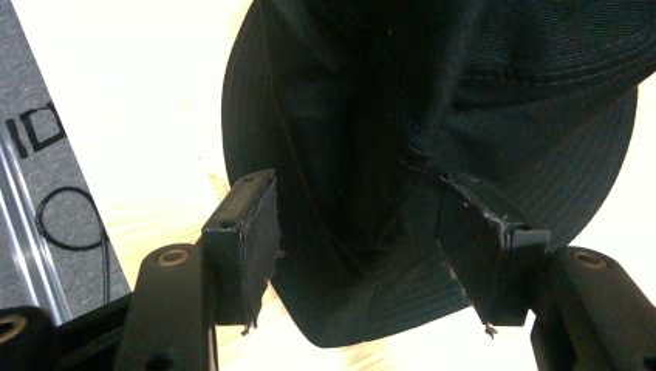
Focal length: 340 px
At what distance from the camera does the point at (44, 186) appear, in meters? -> The depth is 0.901 m.
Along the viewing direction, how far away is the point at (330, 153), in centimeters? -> I'd estimate 13.3 cm.
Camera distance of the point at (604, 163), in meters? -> Depth: 0.202 m.
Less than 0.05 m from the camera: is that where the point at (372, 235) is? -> no
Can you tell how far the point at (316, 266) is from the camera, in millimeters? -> Maybe 188 mm.
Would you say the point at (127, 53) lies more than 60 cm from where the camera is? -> no
